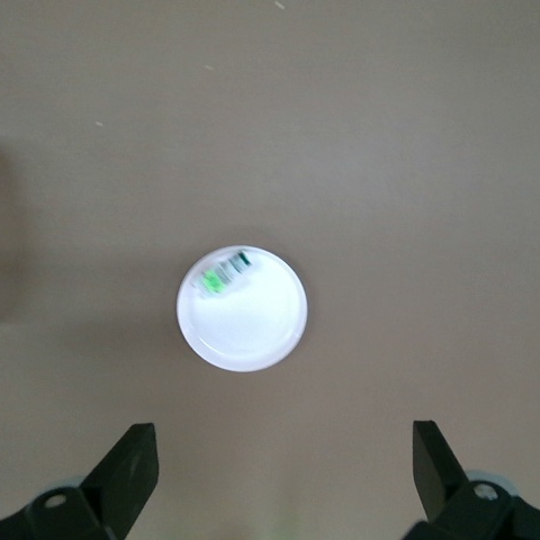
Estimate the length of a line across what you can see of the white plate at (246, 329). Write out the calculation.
Physical size ≈ 18.6 cm
Edges: (177, 308), (306, 308)
Apparent size = 306 - 177 = 129 px
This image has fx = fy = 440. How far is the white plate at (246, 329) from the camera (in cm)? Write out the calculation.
Depth = focal length · physical size / apparent size = 440 · 18.6 / 129 = 63.4 cm
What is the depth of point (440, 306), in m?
0.679
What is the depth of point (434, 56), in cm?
62.3
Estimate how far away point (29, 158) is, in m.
0.586
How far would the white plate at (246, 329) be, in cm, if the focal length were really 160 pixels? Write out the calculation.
Depth = focal length · physical size / apparent size = 160 · 18.6 / 129 = 23.1 cm
